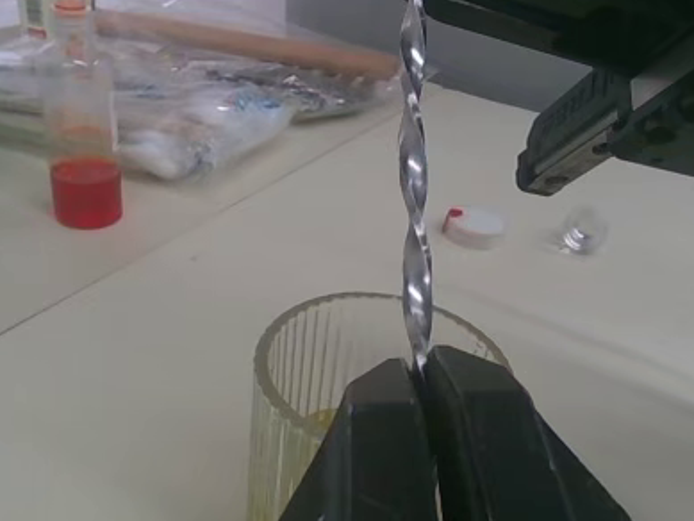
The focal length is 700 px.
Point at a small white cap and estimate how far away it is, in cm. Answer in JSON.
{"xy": [470, 227], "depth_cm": 42.9}
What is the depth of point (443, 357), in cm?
8.5
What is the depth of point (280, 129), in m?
0.500
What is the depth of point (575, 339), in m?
0.355
